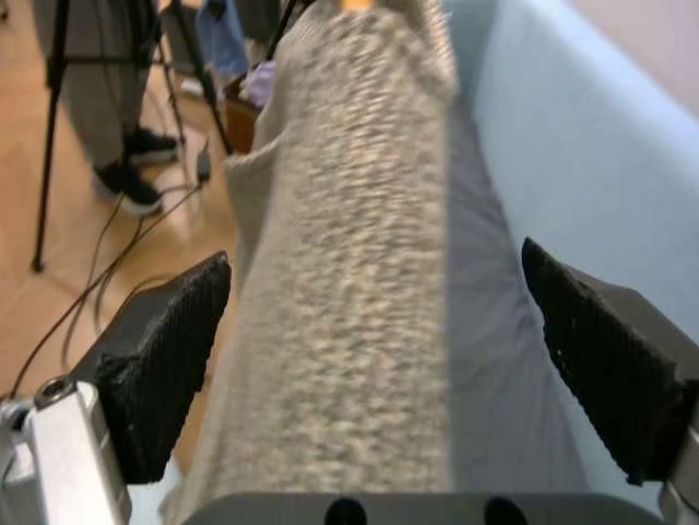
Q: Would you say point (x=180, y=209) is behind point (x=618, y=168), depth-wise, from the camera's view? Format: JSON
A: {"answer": true}
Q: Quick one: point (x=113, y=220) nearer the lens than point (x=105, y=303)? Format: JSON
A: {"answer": false}
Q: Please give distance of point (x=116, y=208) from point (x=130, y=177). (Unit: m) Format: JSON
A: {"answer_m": 0.1}
